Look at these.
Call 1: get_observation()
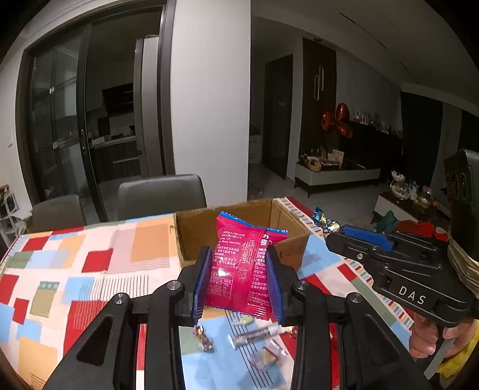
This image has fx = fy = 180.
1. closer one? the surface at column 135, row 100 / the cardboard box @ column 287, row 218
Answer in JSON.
{"answer": "cardboard box @ column 287, row 218"}
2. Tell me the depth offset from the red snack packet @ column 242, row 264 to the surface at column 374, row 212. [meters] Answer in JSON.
{"answer_m": 1.61}
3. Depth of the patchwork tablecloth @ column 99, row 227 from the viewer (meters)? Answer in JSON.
{"answer_m": 0.54}
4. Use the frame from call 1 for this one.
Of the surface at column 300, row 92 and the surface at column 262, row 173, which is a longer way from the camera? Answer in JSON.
{"answer": "surface at column 262, row 173"}
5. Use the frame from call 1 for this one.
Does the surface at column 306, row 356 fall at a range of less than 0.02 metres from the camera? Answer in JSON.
{"answer": false}
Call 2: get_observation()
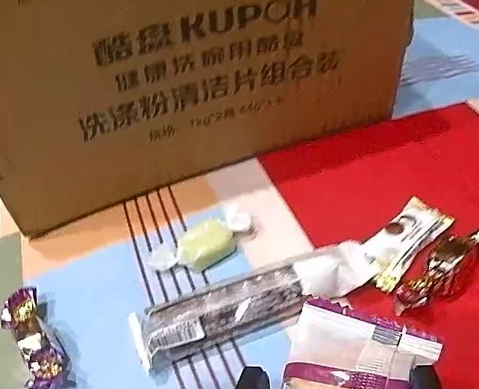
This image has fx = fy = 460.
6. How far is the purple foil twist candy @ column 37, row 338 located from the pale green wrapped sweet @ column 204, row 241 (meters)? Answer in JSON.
{"answer_m": 0.09}
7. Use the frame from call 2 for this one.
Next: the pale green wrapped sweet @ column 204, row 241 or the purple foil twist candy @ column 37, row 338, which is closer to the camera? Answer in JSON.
{"answer": "purple foil twist candy"}
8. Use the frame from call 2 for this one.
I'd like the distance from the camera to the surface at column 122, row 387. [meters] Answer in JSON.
{"answer_m": 0.17}
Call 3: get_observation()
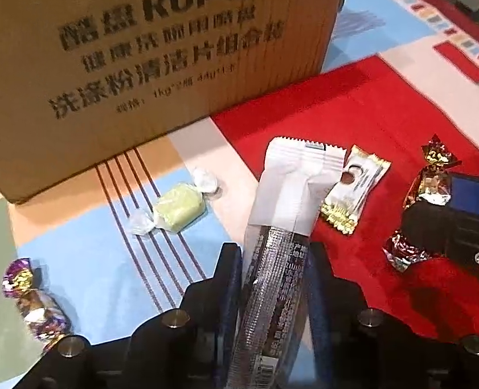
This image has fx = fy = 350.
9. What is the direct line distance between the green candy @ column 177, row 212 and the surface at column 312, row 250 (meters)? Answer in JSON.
{"answer_m": 0.08}
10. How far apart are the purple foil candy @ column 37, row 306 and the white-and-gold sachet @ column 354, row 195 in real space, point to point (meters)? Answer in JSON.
{"answer_m": 0.17}
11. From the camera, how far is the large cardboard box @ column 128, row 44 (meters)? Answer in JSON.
{"answer_m": 0.14}
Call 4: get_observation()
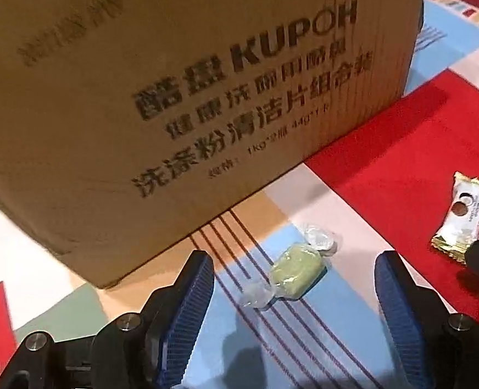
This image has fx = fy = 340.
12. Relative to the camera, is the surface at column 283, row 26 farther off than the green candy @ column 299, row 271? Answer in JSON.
{"answer": false}
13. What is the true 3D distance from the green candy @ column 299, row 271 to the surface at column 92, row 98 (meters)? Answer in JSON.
{"answer_m": 0.11}
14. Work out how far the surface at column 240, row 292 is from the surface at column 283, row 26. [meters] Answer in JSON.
{"answer_m": 0.12}
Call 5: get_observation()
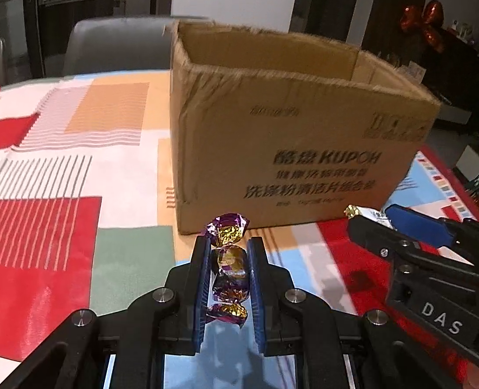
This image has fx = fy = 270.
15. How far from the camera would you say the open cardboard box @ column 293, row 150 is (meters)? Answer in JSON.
{"answer_m": 0.18}
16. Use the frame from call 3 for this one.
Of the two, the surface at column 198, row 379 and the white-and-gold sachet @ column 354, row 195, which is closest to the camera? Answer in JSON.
{"answer": "surface at column 198, row 379"}
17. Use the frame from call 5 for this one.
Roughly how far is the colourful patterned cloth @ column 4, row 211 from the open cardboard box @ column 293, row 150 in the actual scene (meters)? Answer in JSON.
{"answer_m": 0.29}
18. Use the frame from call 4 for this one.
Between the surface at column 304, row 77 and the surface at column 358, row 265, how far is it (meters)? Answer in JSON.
{"answer_m": 0.09}
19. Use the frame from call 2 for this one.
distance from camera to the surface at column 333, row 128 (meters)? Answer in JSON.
{"answer_m": 0.26}
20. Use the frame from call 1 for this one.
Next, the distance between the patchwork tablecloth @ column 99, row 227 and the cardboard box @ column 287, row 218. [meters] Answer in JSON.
{"answer_m": 0.64}
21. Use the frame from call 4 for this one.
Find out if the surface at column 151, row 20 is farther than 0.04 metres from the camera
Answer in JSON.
{"answer": true}
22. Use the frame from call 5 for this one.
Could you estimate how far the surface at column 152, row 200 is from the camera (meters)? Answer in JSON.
{"answer_m": 0.26}
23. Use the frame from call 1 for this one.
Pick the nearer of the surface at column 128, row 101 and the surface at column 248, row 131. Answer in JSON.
{"answer": "surface at column 248, row 131"}
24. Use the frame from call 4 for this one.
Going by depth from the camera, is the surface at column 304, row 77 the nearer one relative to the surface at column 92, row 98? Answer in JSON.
{"answer": false}
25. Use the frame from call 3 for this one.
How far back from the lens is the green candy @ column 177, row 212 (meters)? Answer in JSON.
{"answer_m": 0.17}
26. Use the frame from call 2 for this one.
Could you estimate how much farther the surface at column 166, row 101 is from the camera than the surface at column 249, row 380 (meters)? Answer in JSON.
{"answer_m": 0.10}
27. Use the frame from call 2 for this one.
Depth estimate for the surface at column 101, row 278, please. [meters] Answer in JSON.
{"answer_m": 0.21}
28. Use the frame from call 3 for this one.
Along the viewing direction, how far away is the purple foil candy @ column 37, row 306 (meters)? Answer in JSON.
{"answer_m": 0.14}
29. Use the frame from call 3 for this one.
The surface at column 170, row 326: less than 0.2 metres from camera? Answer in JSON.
{"answer": true}
